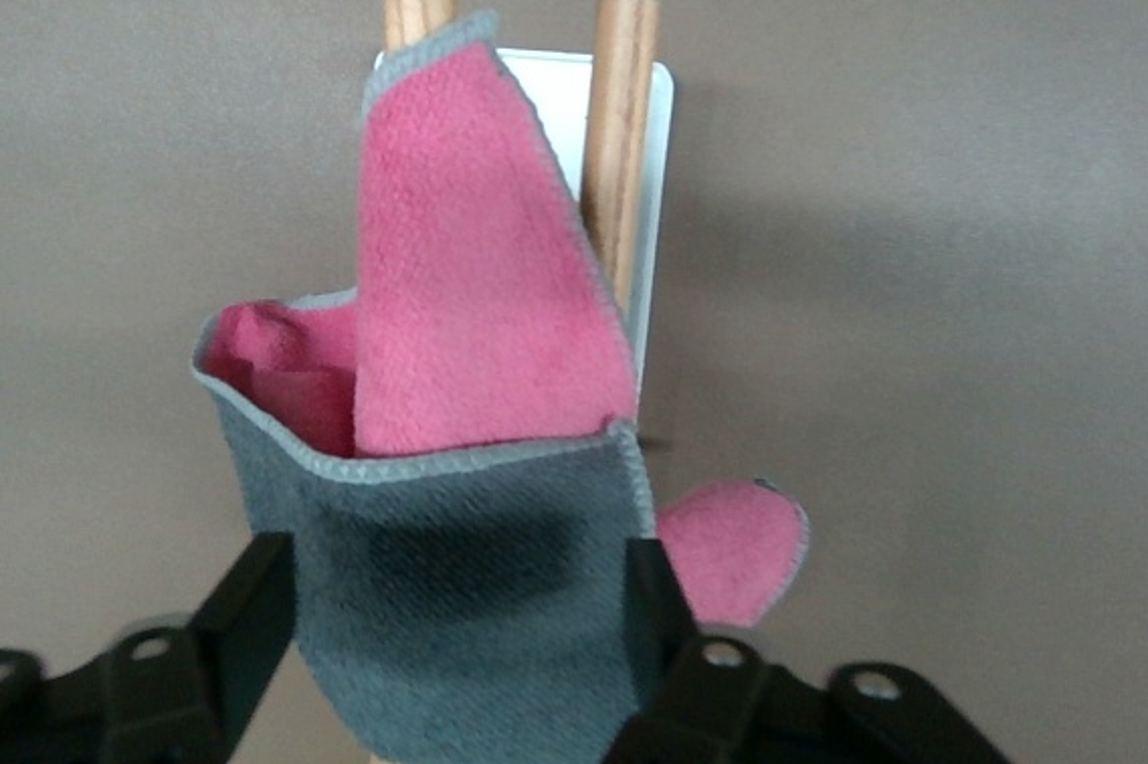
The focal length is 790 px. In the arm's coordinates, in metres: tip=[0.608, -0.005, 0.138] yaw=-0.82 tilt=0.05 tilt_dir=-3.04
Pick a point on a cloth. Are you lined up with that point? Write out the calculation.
Cloth: pixel (459, 334)
Spot straight below the gripper: (459, 594)
Error right in the image: about 0.001 m
Error up in the image: about 0.054 m
Image right, in the arm's axes = (cos(yaw), sin(yaw)) = (cos(-0.82), sin(-0.82)) = (0.682, -0.731)
Image up, in the arm's axes = (-sin(yaw), cos(yaw)) = (0.731, 0.682)
Move = error right * image right + error up * image up = 0.001 * (0.682, -0.731) + 0.054 * (0.731, 0.682) = (0.040, 0.036) m
New position = tip + move = (0.608, -0.005) + (0.040, 0.036) = (0.648, 0.031) m
Distance to move = sqrt(0.040^2 + 0.036^2) = 0.054 m
Lined up (within 0.02 m)? 0.054 >= 0.02, so no
